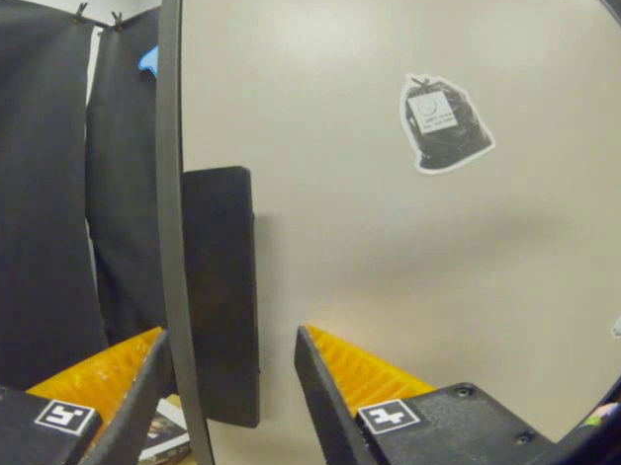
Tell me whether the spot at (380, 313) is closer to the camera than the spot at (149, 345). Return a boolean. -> false
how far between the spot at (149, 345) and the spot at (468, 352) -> approximately 15.1 cm
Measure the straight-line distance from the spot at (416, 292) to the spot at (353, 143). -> approximately 8.4 cm
